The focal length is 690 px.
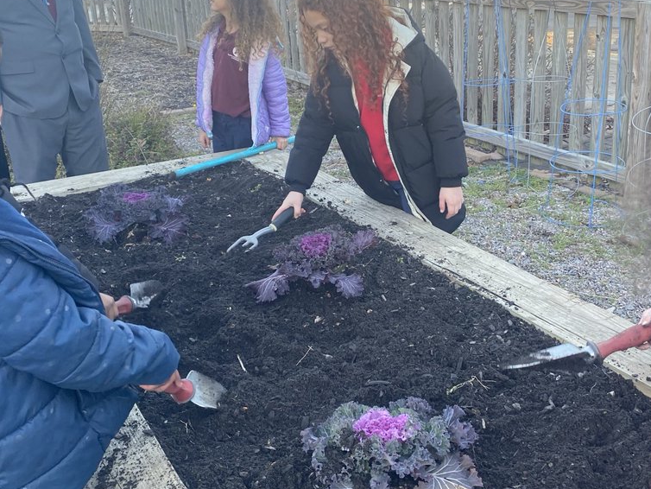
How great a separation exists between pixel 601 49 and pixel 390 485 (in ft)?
15.5

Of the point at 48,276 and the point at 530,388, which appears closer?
the point at 48,276

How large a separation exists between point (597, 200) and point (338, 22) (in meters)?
3.29

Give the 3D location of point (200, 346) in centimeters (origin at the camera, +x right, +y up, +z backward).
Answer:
(-45, -37, -258)

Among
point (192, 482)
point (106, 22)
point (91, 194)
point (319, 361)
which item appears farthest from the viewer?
point (106, 22)

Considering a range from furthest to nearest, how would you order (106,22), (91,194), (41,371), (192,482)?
(106,22)
(91,194)
(192,482)
(41,371)

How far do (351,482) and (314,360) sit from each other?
28.1 inches

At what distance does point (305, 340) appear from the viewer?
2.56m

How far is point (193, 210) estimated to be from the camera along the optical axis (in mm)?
3770

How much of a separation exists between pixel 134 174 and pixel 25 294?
9.32 feet

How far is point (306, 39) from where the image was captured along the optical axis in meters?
3.22

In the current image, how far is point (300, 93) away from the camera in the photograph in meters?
9.34

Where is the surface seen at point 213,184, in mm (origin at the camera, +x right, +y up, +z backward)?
(-661, 362, -4124)

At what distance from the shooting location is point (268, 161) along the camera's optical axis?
4318 mm

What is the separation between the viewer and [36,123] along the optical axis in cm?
438

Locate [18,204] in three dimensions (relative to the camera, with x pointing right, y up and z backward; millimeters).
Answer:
(-1487, 201, -3431)

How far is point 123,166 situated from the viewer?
603cm

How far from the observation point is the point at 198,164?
4.31 meters

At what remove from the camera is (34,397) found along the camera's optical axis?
1673 millimetres

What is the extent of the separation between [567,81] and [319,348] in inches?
173

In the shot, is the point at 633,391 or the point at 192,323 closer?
the point at 633,391

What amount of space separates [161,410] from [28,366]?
0.72m

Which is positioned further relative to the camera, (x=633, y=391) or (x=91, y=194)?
(x=91, y=194)
